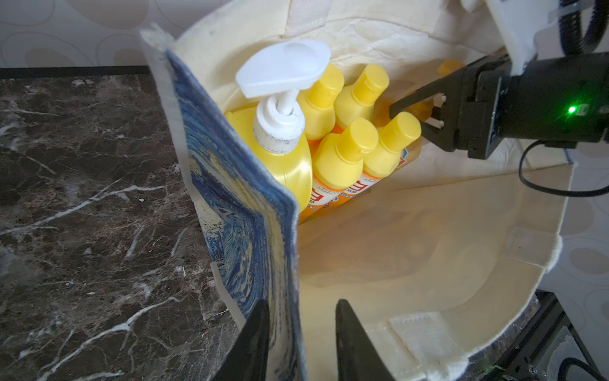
shift to point the fingers at the big yellow pump bottle at (283, 155): 1.4 centimetres left and 3.8 centimetres up
gripper advance needed to reach the big yellow pump bottle at (283, 155): 9.0 centimetres
